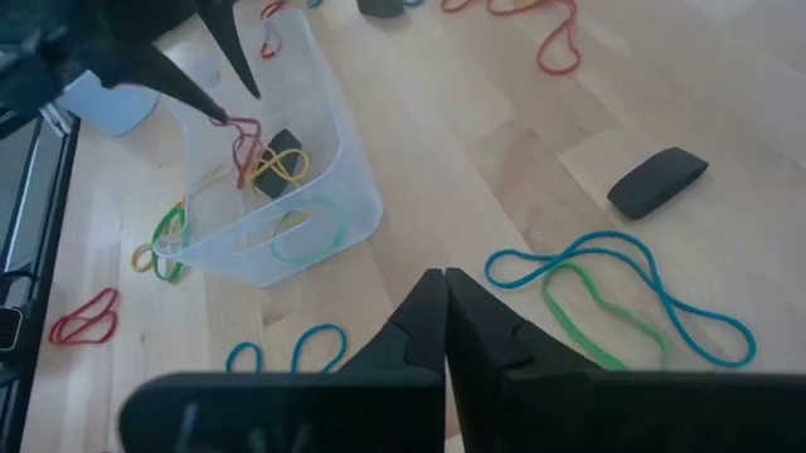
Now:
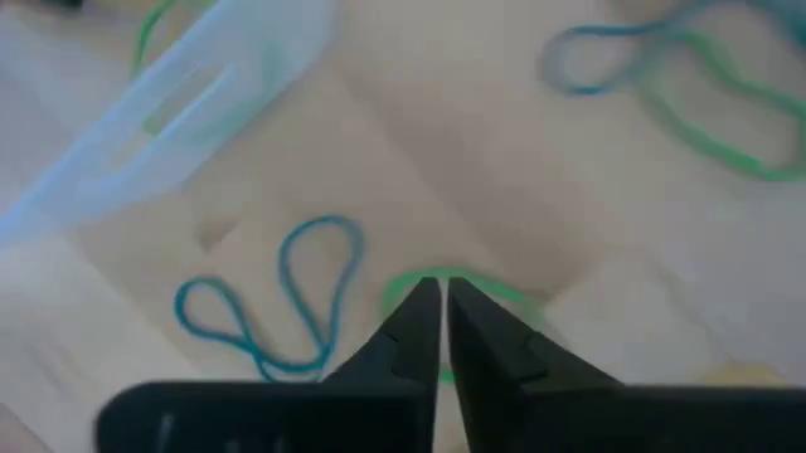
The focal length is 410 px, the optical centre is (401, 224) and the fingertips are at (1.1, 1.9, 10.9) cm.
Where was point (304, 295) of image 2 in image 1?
[300, 370]
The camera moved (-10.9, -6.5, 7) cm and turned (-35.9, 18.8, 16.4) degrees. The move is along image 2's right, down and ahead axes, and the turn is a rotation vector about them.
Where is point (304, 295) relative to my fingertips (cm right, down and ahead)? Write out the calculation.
Match in image 1: (300, 370)
Lens distortion: small
Without the rotation = (300, 370) rotated by (35.9, -18.8, -16.4) degrees = (158, 154)
Shift in x = 158 − 304 = -146 px
Pixels from centre = 158 − 401 = -243 px
Depth = (focal length × move right − pixels from centre × move ahead) ÷ shift = (410 × (-10.9) − (-243) × 7) ÷ (-146) = (-4469 − (-1701)) ÷ (-146) = -2768 ÷ (-146) = 19.0 cm
Right of the camera = (x − centre x) × depth ÷ focal length = (304 − 401) × 19.0 ÷ 410 = -4.5 cm
Down from the camera = (y − centre y) × depth ÷ focal length = (295 − 224) × 19.0 ÷ 410 = 3.3 cm
Offset = (right, down, depth) − fingertips = (-4.5, 3.3, 19.0) − (1.1, 1.9, 10.9) = (-5.6, 1.4, 8.1) cm
Is that point where the fingertips would close? no
